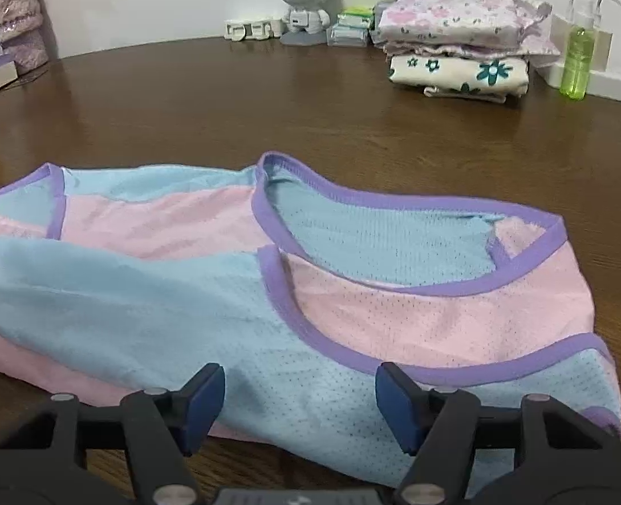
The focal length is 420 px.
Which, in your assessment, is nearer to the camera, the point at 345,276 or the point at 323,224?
the point at 345,276

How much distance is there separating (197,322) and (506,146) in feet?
0.909

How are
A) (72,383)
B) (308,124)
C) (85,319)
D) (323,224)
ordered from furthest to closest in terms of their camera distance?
(308,124)
(323,224)
(85,319)
(72,383)

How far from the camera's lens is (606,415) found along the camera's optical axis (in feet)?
0.394

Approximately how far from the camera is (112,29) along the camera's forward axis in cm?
71.9

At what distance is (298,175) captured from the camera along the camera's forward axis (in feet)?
0.938

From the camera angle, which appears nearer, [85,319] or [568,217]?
[85,319]

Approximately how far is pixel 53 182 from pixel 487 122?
38.8 cm

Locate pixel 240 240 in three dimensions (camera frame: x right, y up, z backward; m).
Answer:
(-0.039, 0.007, -0.241)

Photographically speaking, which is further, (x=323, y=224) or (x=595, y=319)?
(x=323, y=224)

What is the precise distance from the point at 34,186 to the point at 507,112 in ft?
1.471

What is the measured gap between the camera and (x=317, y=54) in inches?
20.49

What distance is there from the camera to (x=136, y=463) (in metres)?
0.063

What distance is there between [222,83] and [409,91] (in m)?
0.211

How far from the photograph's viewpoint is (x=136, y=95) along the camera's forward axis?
1.557 feet

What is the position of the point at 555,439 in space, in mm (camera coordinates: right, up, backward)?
(53, -39, -74)

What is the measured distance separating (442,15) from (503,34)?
0.061 m

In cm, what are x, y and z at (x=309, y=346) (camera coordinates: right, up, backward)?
(0.0, -4.1, -18.5)

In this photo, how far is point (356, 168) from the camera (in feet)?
0.995

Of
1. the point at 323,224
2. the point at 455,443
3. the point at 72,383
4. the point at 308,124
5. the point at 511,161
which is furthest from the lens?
the point at 308,124

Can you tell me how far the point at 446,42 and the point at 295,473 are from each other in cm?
38.3

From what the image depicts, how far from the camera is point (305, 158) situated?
1.046ft

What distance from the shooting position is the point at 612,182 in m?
0.283
